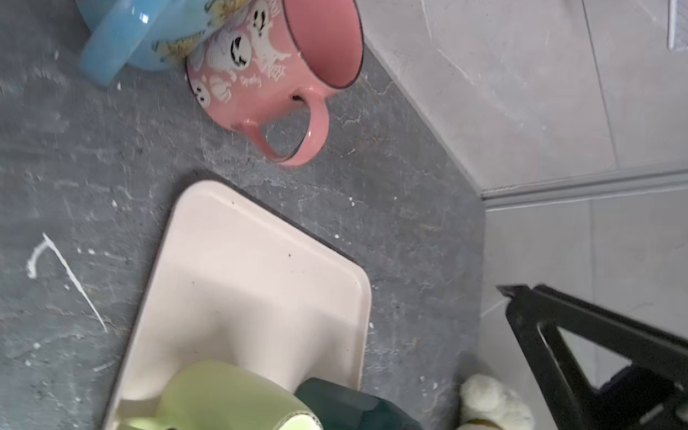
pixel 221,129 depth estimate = 319 millimetres
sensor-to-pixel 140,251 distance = 248 millimetres
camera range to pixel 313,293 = 388 millimetres
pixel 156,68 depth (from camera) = 265 millimetres
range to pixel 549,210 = 860 millimetres
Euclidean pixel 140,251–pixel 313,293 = 188 millimetres
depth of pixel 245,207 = 322 millimetres
